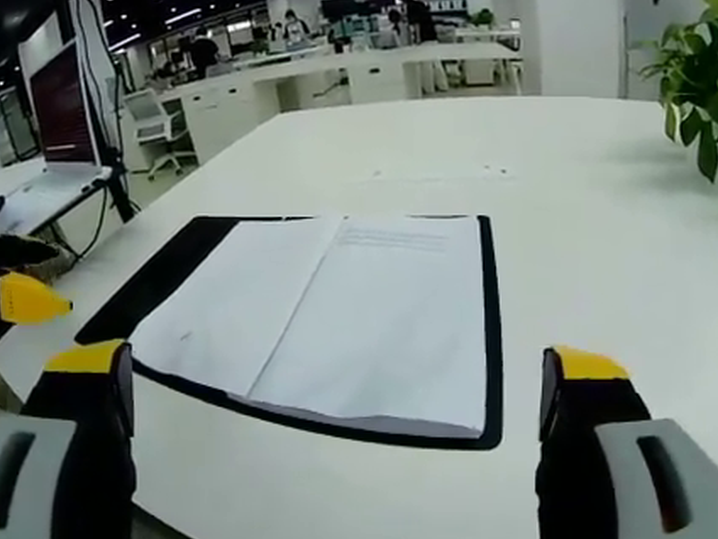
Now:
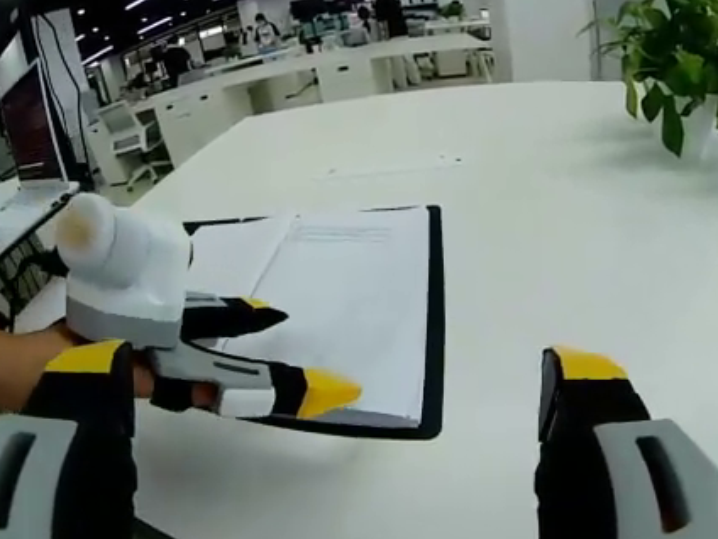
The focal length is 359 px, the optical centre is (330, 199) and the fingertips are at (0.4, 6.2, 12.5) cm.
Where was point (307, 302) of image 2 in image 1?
[360, 307]
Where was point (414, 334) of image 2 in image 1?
[472, 345]
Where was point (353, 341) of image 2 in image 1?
[410, 349]
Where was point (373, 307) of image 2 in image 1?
[428, 316]
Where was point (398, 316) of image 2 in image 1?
[455, 326]
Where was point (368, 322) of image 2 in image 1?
[425, 331]
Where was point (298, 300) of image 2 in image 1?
[351, 305]
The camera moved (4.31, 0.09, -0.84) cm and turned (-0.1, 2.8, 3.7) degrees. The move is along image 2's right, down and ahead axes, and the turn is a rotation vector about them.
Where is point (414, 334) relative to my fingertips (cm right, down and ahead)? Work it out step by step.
In image 1: (472, 345)
Lens distortion: too large to triangulate
Depth: about 28.2 cm
Right of the camera: about 7.0 cm
Down from the camera: about 11.4 cm
From the fingertips = (right, down, depth) - fingertips = (7.0, 11.4, 28.2) - (0.4, 6.2, 12.5) = (6.6, 5.2, 15.7) cm
Between the fingers? no
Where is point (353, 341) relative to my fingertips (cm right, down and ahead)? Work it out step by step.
In image 1: (410, 349)
Lens distortion: too large to triangulate
Depth: about 29.1 cm
Right of the camera: about 1.9 cm
Down from the camera: about 12.2 cm
From the fingertips = (right, down, depth) - fingertips = (1.9, 12.2, 29.1) - (0.4, 6.2, 12.5) = (1.5, 6.0, 16.6) cm
Between the fingers? no
